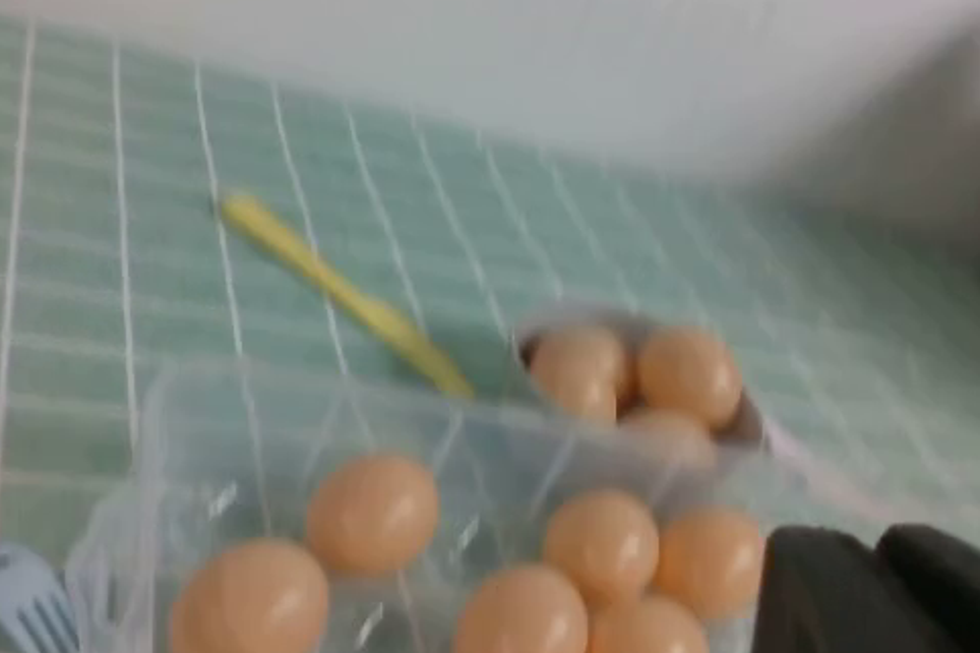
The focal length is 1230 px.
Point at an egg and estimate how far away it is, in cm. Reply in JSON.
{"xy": [249, 617], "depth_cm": 35.1}
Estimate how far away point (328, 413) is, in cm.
44.6
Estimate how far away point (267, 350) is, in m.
0.501
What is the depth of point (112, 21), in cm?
66.6
